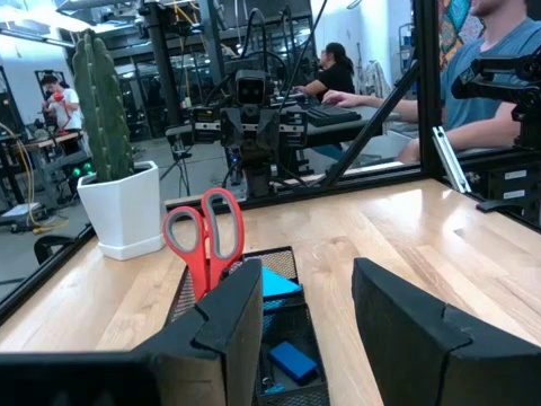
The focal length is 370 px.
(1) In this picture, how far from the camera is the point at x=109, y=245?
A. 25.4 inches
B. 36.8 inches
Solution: A. 25.4 inches
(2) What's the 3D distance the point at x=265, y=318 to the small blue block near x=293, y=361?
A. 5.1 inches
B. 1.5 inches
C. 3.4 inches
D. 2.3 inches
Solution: D. 2.3 inches
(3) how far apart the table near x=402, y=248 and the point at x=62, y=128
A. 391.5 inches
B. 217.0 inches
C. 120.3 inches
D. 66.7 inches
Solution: B. 217.0 inches
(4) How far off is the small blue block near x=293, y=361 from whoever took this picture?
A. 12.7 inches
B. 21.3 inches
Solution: A. 12.7 inches
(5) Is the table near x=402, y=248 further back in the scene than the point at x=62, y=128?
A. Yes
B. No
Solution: B. No
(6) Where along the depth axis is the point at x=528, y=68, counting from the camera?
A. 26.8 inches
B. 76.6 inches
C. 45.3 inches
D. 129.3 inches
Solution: A. 26.8 inches
